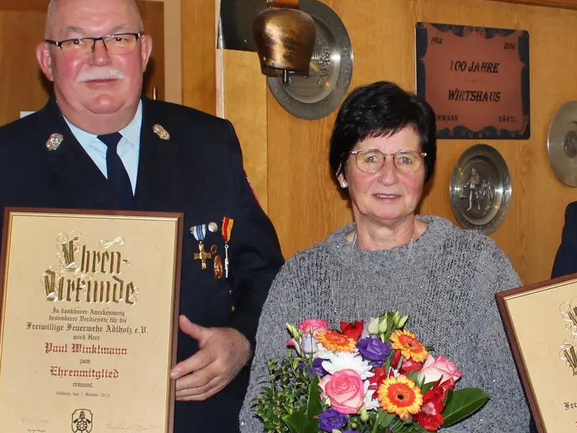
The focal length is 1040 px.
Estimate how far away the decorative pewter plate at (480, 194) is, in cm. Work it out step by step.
Opposite edges: (484, 144), (485, 234)
Real size ≈ 33.6 cm
Size in pixels = √((485 - 484)² + (234 - 144)²) = 90 px
Distance from the camera = focal length × real size / size in pixels = 1040 × 33.6 / 90 = 388.3 cm
